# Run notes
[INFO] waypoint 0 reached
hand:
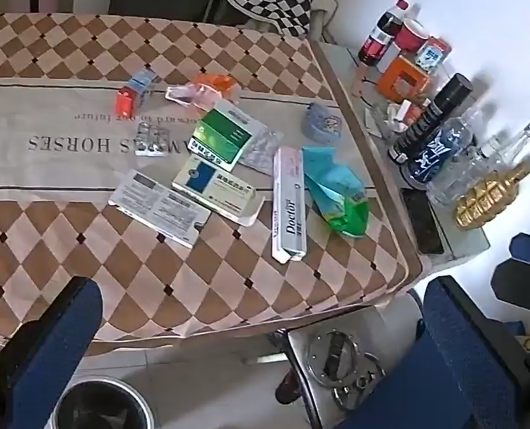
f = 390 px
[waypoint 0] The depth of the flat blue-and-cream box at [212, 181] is 478 mm.
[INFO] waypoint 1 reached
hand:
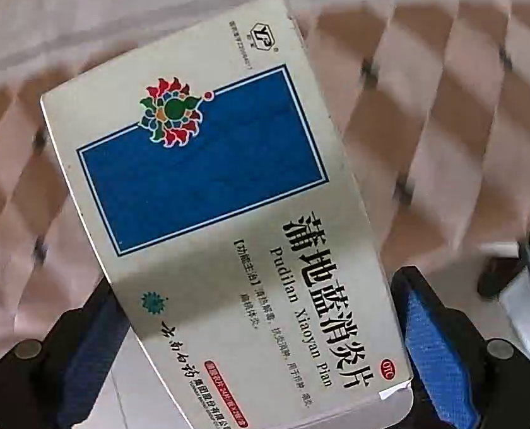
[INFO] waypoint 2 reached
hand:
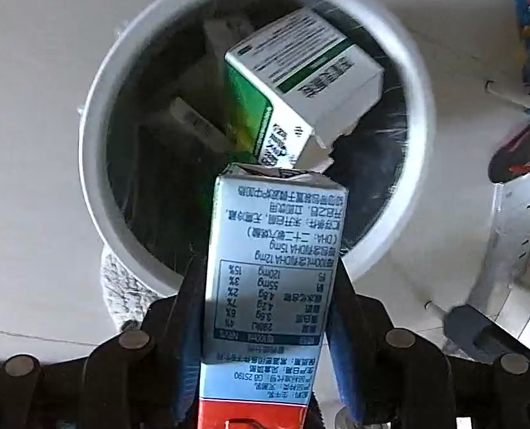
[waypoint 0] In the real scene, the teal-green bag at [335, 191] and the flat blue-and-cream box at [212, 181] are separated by 169 mm, point to point.
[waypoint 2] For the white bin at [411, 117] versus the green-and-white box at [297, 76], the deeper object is the white bin.
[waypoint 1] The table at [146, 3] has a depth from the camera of 245 mm.
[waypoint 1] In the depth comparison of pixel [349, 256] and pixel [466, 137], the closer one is pixel [349, 256].
